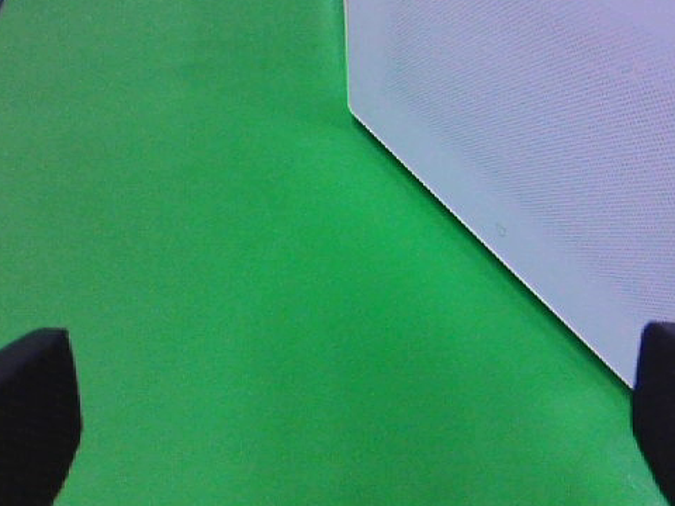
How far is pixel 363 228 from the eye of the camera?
46.3 cm

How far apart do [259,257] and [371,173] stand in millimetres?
103

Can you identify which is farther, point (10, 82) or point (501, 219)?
point (10, 82)

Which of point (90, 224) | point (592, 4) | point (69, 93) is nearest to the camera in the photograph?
point (592, 4)

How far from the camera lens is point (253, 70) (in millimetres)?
575

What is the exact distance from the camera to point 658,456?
0.380 feet

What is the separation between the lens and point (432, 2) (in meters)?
0.374

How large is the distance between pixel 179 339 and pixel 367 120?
0.205 meters

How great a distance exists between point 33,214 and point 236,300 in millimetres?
170

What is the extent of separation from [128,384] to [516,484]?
0.218 meters

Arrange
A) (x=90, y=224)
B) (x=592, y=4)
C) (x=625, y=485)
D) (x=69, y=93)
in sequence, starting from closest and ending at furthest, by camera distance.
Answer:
(x=592, y=4) < (x=625, y=485) < (x=90, y=224) < (x=69, y=93)

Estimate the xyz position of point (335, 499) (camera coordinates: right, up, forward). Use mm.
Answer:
(-1, -122, 359)

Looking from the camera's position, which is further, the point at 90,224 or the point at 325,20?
the point at 325,20

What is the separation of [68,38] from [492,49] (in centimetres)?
43.3

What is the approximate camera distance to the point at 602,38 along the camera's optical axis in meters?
0.283

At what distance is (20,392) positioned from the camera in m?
0.104

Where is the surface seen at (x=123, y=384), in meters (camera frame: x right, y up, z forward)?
(-0.121, -0.074, 0.408)

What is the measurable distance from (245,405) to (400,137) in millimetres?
205

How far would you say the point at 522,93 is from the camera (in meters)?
0.342

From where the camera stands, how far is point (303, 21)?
0.612m

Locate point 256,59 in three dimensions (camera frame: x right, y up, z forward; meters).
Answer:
(-0.069, 0.165, 0.584)

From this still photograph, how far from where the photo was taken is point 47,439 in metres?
0.113

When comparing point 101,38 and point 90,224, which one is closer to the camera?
point 90,224
